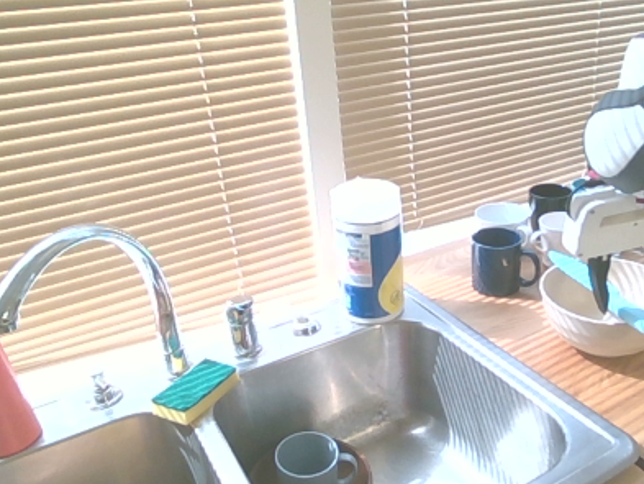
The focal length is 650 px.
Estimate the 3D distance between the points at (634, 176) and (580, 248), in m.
0.185
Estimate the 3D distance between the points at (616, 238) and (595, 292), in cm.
9.0
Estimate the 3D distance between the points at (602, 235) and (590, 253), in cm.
2.6
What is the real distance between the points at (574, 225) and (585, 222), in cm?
1.3
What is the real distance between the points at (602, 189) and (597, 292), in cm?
14.5
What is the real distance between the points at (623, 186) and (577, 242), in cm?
15.9
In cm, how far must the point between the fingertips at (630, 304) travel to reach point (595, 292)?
6.0
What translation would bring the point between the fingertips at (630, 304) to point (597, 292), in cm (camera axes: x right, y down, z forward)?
-5.2, -1.8, -2.8
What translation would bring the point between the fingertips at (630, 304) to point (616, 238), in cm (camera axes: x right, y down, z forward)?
-4.5, -8.7, -7.8
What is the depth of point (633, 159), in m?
0.585
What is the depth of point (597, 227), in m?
0.760
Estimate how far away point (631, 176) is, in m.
0.598
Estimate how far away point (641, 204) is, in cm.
75.2
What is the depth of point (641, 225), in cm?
77.5
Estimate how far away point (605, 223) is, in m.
0.764
